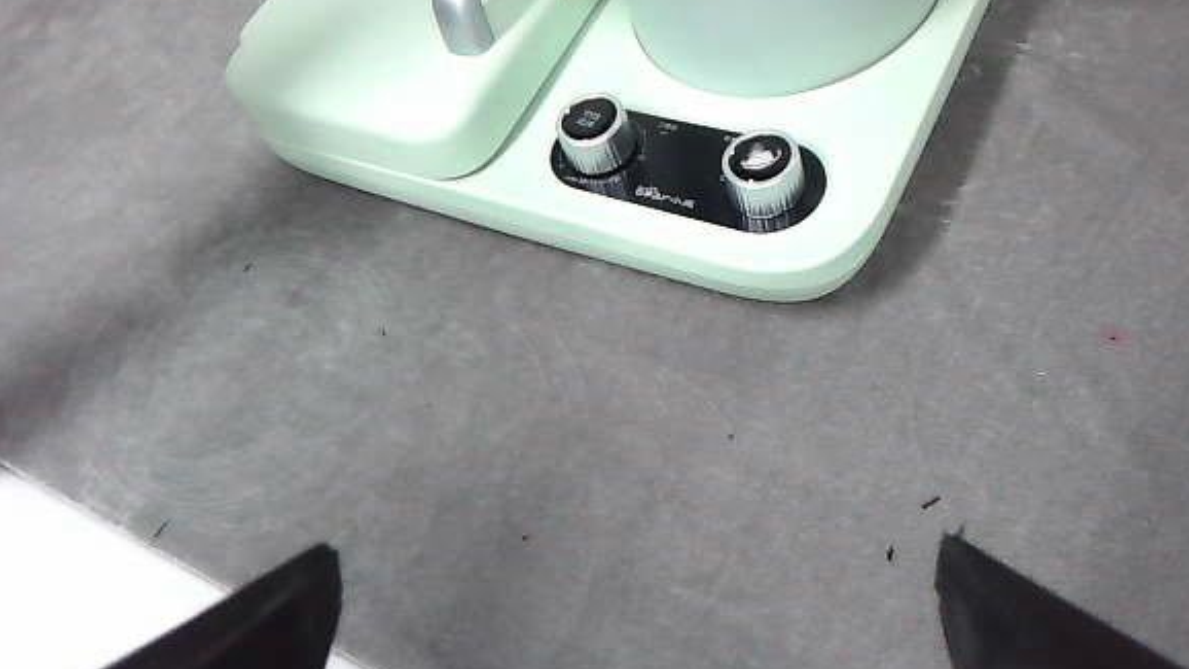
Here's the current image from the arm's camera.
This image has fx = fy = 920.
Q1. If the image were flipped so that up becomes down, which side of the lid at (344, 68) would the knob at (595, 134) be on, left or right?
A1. Right

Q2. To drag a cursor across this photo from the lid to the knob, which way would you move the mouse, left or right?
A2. Right

